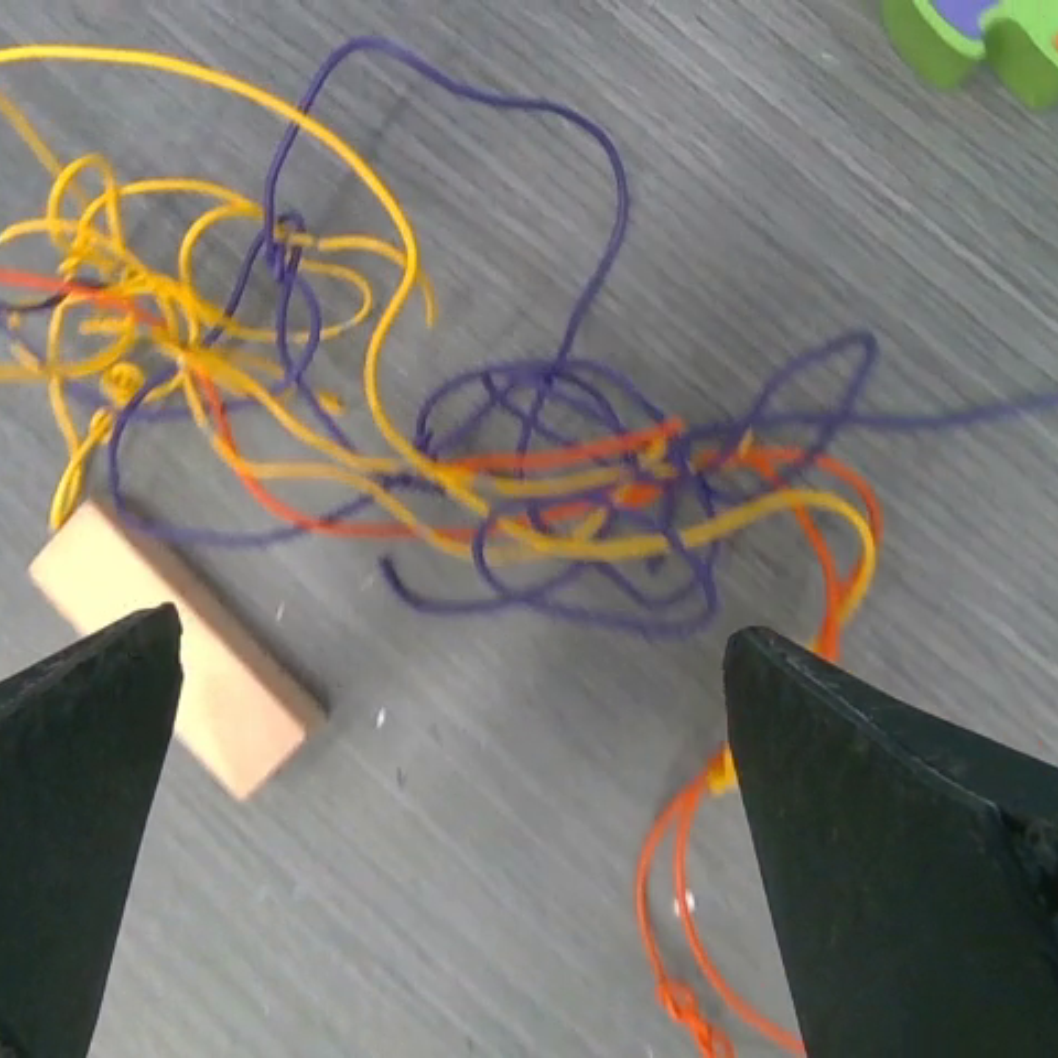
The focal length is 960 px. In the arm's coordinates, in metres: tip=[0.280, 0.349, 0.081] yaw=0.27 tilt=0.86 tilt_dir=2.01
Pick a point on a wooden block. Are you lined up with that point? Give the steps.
Wooden block: at (106, 574)
Spot straight below the gripper: (510, 595)
Error right in the image ≈ -0.092 m
Error up in the image ≈ 0.004 m
Image right, in the arm's axes = (cos(yaw), sin(yaw)) = (cos(0.27), sin(0.27)) = (0.964, 0.267)
Image up, in the arm's axes = (-sin(yaw), cos(yaw)) = (-0.267, 0.964)
Move = error right × image right + error up × image up = -0.092 × (0.964, 0.267) + 0.004 × (-0.267, 0.964) = (-0.090, -0.021) m
Goal = tip + move = (0.280, 0.349) + (-0.090, -0.021) = (0.190, 0.328) m
Distance to move = √((-0.090)² + (-0.021)²) = 0.092 m
Lined up (within 0.02 m)? 0.092 ≥ 0.02, so no
